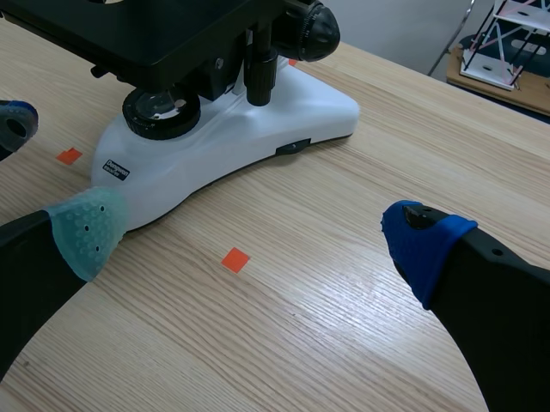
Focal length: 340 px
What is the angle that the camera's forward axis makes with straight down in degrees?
Approximately 33°
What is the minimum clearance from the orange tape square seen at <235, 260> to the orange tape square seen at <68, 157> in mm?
Approximately 197 mm
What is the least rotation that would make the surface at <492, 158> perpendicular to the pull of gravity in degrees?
Approximately 0°
